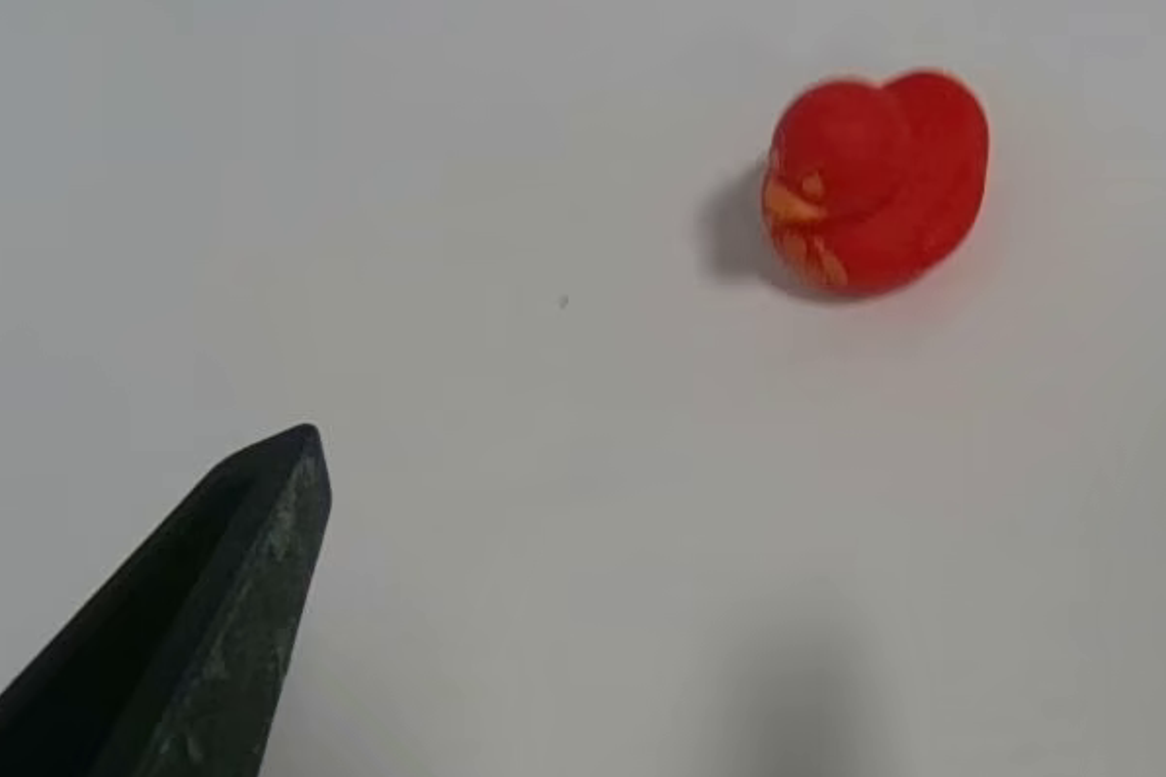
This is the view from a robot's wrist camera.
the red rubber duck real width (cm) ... 4.5
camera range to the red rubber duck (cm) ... 23.5
